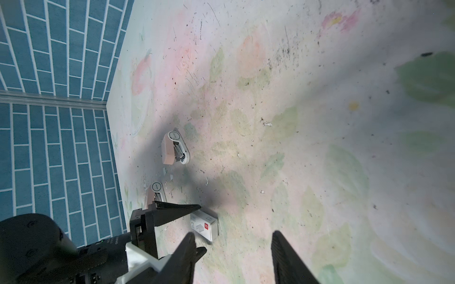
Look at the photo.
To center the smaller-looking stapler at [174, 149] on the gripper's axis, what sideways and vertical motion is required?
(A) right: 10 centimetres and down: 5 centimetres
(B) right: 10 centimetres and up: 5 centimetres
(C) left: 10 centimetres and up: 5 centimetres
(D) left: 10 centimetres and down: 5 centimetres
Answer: (D) left: 10 centimetres and down: 5 centimetres
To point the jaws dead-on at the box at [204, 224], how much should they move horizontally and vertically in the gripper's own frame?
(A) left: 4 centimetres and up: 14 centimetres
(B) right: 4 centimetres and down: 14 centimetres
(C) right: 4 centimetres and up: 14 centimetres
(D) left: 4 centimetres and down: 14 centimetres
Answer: (D) left: 4 centimetres and down: 14 centimetres
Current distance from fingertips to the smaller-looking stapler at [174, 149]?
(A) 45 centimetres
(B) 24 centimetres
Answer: (B) 24 centimetres
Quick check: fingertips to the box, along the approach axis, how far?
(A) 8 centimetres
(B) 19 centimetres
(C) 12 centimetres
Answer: (C) 12 centimetres
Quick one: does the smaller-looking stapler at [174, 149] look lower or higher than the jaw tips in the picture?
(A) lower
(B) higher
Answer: (B) higher
